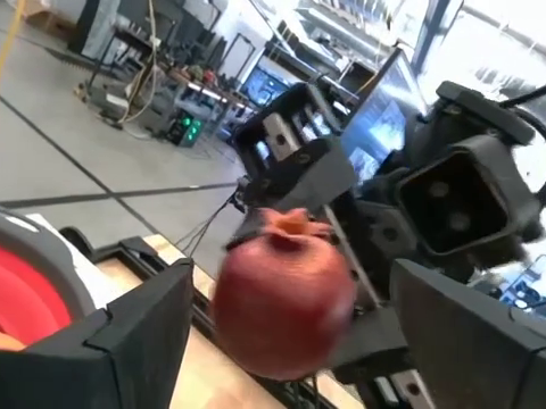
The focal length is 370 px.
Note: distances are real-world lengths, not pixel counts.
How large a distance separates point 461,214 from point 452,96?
0.086m

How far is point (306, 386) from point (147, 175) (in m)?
3.306

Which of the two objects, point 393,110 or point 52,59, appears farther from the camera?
point 52,59

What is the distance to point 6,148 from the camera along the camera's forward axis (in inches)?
98.82

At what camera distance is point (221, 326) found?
11.9cm

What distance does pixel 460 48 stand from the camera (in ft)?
12.752

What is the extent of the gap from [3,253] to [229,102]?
5715mm

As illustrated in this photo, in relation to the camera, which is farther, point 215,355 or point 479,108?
point 215,355

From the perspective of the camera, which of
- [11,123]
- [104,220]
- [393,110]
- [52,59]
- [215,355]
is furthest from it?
[52,59]

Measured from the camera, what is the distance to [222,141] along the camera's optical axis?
6075 mm

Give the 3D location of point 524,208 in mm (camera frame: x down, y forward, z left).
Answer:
(2, 168, -112)

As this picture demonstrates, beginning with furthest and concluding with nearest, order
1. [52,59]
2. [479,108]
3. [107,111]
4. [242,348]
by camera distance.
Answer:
[52,59], [107,111], [479,108], [242,348]

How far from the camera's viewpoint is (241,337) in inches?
4.53

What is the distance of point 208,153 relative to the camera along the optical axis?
574.1cm

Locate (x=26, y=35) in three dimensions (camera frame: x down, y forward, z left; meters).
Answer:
(-2.515, 5.285, 3.669)

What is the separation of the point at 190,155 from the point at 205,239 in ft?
7.706

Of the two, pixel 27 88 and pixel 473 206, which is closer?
pixel 473 206

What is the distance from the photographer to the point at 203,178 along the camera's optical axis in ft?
15.085

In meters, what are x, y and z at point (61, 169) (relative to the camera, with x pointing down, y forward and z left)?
(-0.265, 2.735, 1.617)

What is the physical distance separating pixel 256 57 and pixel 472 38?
9.546 feet

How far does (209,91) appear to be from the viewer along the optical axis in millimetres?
5467

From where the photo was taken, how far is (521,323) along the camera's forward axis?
69mm

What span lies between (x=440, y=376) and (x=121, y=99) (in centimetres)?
533.3
